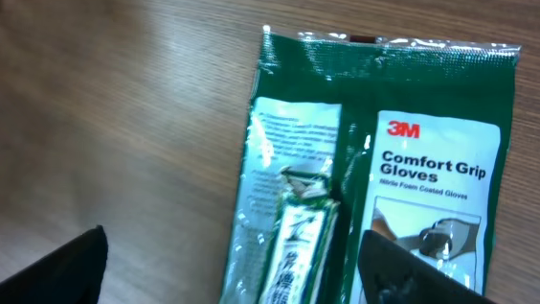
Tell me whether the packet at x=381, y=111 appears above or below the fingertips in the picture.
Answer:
above
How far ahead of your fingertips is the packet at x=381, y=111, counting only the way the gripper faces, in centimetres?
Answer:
approx. 9.1 centimetres
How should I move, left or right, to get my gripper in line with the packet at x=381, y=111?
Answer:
right
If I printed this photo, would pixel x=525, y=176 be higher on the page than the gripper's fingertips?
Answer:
yes
